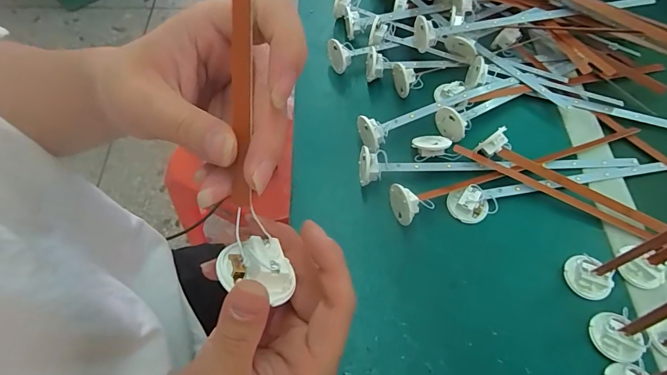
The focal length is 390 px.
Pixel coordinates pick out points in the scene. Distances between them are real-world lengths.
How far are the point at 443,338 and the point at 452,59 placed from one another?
316 mm

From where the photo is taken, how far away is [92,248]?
1.061 ft

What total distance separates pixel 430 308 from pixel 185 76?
0.878ft

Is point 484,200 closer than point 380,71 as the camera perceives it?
Yes

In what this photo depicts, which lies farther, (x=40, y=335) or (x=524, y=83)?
(x=524, y=83)

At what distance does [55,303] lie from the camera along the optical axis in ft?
0.781

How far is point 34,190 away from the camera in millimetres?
271

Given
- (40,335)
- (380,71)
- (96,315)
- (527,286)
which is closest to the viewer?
(40,335)

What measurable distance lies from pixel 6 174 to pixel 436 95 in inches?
15.54

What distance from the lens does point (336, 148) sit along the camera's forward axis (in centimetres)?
43.2

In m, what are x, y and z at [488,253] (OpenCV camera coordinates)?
(0.144, 0.061, 0.361)

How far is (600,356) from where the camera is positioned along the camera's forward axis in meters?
0.316

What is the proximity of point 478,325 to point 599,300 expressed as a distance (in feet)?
0.359

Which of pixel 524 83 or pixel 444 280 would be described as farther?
pixel 524 83

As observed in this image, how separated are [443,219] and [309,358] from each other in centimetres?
22.9

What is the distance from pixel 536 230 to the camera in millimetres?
373

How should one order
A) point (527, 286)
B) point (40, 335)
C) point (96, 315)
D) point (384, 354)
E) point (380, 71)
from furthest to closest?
point (380, 71) → point (527, 286) → point (384, 354) → point (96, 315) → point (40, 335)

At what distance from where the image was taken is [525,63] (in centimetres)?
46.8

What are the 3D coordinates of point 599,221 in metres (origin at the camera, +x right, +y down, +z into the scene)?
(0.257, 0.033, 0.375)

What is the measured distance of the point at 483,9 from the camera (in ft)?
1.612

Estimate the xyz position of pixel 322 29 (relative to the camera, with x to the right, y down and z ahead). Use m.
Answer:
(-0.014, -0.206, 0.506)

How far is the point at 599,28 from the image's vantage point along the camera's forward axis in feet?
1.475

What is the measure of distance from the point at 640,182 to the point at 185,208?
728mm
